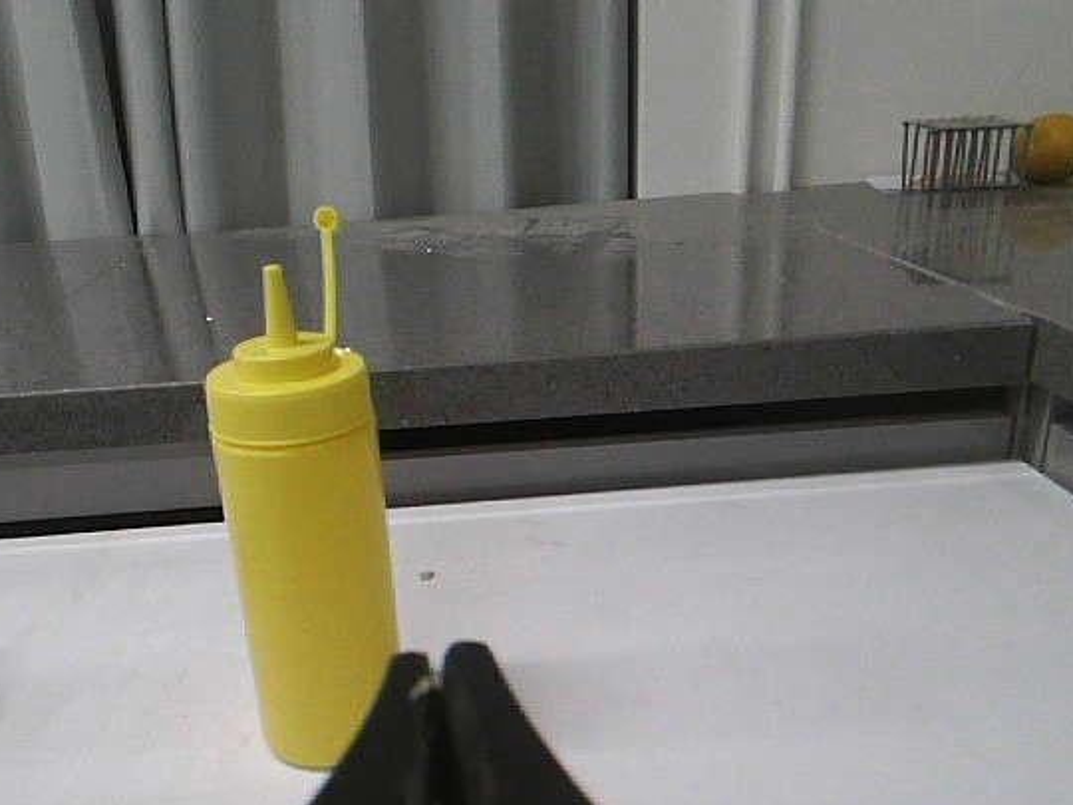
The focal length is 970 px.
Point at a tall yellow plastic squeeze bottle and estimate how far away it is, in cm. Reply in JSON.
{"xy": [289, 402], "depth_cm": 33.2}
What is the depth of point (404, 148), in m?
1.174
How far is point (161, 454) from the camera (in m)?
0.600
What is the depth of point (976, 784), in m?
0.347
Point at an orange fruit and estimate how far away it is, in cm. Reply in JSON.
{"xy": [1048, 158], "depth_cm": 95.0}
